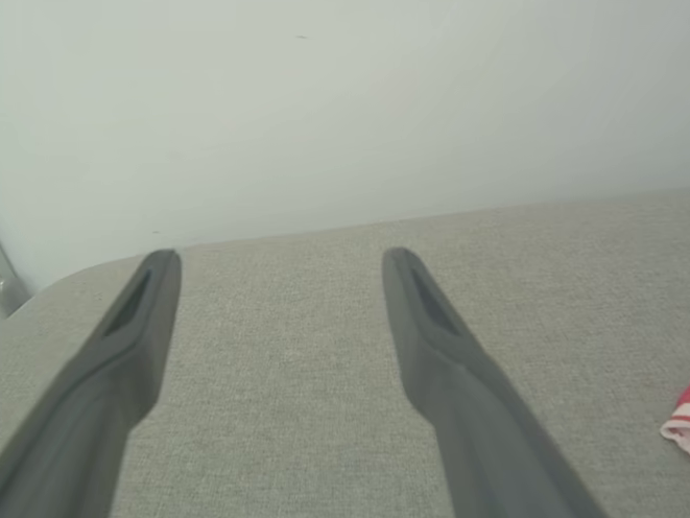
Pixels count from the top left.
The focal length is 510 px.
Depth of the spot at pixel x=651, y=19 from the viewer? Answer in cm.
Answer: approx. 55.0 centimetres
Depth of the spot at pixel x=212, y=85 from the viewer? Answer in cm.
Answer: approx. 62.8 centimetres
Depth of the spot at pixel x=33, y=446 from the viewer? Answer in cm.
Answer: approx. 6.5 centimetres
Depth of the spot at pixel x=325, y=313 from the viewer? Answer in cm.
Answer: approx. 36.2 centimetres
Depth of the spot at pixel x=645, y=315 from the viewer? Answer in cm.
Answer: approx. 30.6 centimetres
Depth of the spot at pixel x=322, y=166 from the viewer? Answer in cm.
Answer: approx. 67.1 centimetres
